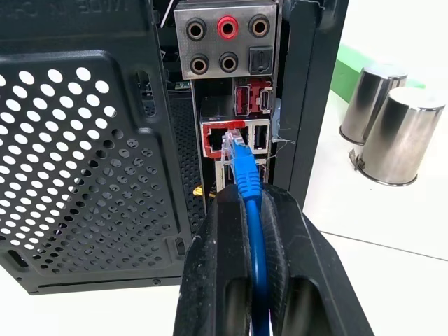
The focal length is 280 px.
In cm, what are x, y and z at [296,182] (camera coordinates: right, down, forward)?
(4.1, 0.8, 14.9)

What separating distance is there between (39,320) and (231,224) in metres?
0.199

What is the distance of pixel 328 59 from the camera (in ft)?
0.358

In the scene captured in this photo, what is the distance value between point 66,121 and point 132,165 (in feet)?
0.117

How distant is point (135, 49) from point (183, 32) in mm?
20

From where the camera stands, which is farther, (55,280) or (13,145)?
(55,280)

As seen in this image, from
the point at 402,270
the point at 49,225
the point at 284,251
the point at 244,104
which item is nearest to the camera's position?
the point at 284,251

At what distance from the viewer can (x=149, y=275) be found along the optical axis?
0.661ft

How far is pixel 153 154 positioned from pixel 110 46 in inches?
2.02

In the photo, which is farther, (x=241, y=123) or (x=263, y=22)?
(x=241, y=123)

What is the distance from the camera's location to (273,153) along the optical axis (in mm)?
142

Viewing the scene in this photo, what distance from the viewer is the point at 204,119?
0.128 meters

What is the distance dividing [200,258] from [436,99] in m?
0.293

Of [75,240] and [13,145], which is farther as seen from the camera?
[75,240]

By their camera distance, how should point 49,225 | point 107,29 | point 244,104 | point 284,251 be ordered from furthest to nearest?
point 49,225 → point 244,104 → point 107,29 → point 284,251

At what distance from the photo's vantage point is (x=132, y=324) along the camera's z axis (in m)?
0.187

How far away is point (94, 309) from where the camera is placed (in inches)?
7.69

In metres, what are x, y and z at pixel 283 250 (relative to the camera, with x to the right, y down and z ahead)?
(0.014, 0.018, 0.061)

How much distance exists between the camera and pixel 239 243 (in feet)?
0.208

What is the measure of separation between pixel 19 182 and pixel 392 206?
0.984 ft

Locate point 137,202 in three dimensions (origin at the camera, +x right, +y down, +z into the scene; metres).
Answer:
(-0.047, 0.020, 0.157)

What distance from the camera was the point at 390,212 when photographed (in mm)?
260

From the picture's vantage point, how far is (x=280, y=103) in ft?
0.407
